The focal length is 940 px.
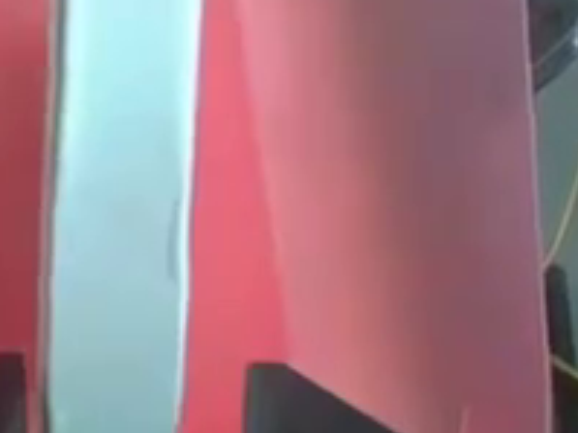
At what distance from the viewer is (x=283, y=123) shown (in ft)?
0.802

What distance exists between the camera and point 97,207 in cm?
8.9

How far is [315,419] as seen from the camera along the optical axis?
0.298 ft

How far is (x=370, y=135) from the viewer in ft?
0.773

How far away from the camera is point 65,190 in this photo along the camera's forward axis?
0.088 m

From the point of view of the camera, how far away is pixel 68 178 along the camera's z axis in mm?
88

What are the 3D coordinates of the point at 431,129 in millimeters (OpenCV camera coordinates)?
(30, -19, 229)

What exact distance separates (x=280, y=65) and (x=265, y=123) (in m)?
0.015

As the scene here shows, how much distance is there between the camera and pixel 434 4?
218 mm

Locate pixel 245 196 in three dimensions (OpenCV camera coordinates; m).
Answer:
(-0.012, -0.005, 0.243)

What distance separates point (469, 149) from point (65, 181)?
0.497 feet

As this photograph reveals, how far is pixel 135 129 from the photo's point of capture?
0.090 meters

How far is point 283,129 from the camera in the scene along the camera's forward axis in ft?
0.803

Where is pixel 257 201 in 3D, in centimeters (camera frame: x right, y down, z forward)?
(-0.9, -0.4, 24.6)

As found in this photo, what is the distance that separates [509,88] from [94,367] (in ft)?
0.493

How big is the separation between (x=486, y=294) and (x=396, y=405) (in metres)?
0.039

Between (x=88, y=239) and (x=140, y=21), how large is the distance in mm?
21
